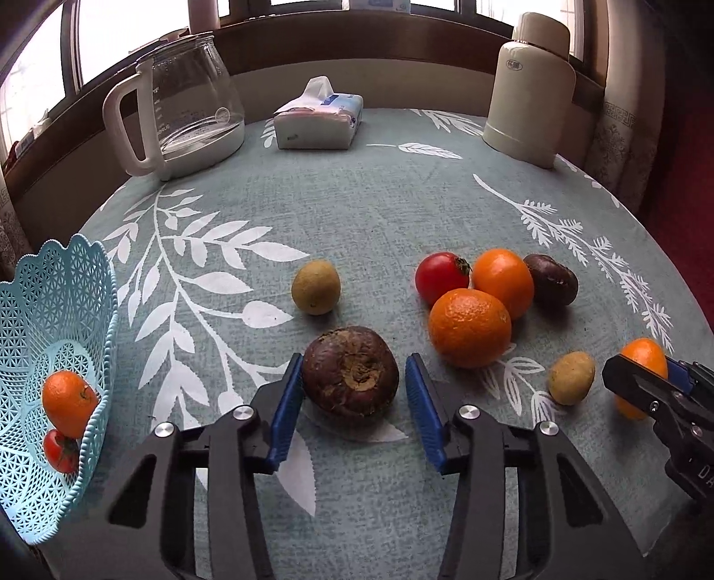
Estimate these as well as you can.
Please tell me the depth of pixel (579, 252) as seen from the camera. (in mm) 180 millimetres
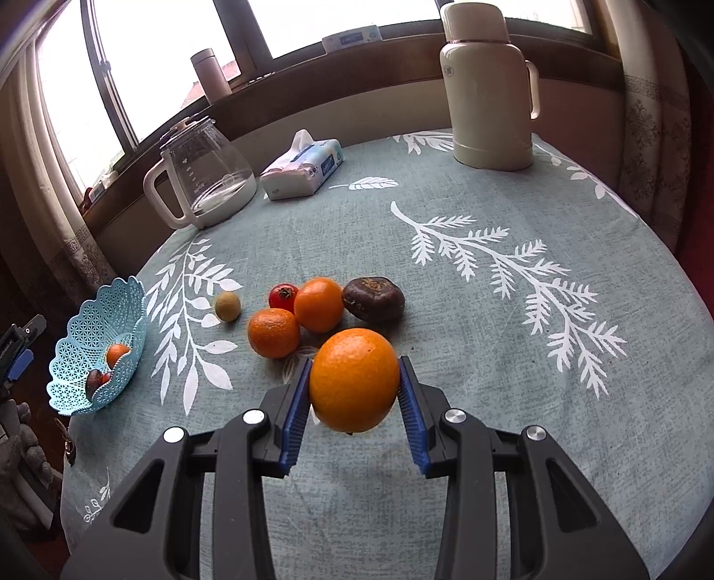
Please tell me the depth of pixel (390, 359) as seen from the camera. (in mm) 105 millimetres
